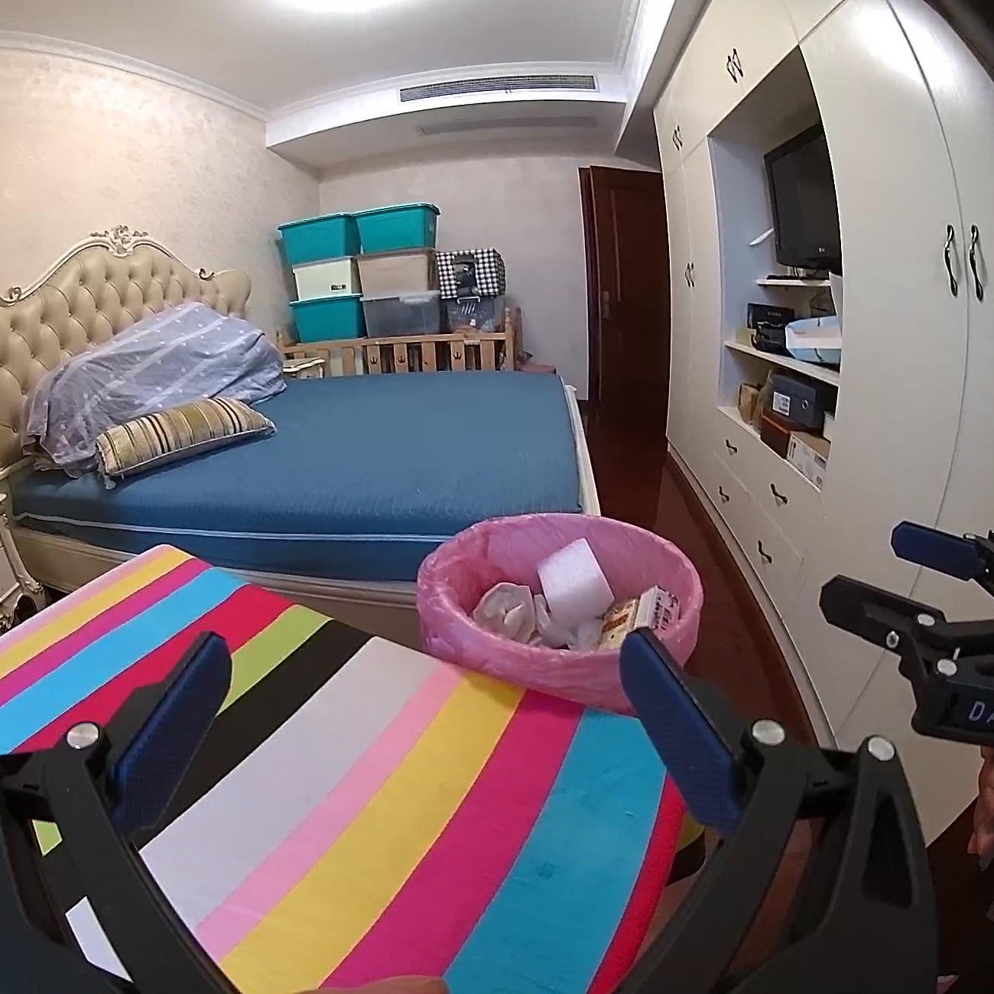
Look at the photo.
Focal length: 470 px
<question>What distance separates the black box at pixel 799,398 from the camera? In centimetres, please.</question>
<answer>110.9 cm</answer>
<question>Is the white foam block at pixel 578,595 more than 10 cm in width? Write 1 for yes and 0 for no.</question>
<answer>0</answer>
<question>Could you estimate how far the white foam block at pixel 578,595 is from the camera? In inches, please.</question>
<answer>17.6 in</answer>
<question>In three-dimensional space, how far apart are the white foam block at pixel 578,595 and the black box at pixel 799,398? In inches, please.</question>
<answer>50.1 in</answer>
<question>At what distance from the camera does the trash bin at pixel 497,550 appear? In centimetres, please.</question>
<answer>49.0 cm</answer>
